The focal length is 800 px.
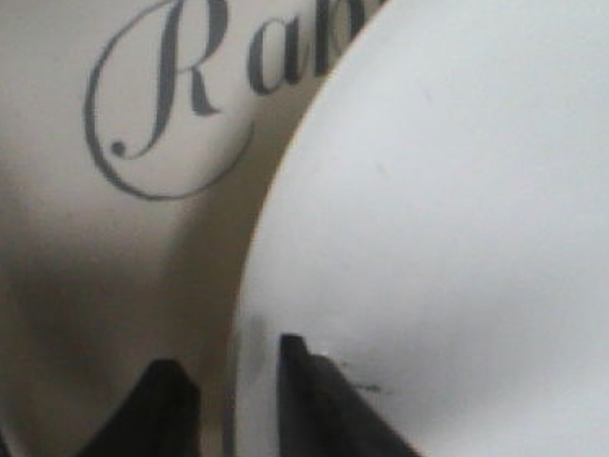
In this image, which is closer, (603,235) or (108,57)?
(108,57)

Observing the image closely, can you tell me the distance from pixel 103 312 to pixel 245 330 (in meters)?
0.024

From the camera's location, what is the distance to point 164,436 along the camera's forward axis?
0.097 metres

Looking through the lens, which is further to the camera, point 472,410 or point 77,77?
point 472,410

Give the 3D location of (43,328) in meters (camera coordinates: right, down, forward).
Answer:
(-0.042, 0.016, 0.125)

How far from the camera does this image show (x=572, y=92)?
16.2 centimetres

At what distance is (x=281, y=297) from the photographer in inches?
5.45

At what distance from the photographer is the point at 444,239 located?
15.2 centimetres

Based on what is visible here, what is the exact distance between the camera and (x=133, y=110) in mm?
131

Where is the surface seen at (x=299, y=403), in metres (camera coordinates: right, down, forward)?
(-0.001, 0.025, 0.116)

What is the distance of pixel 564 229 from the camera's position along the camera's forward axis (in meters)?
0.162

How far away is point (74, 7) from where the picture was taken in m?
0.128

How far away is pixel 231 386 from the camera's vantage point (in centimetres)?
13.6

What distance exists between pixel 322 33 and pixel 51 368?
7.3 cm

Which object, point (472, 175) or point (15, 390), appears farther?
point (472, 175)

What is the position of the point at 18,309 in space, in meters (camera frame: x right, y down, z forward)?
(-0.045, 0.013, 0.123)

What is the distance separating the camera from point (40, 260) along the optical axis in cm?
12.5

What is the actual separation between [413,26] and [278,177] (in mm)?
36

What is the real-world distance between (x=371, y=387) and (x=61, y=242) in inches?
2.38

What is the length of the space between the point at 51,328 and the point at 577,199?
0.103m
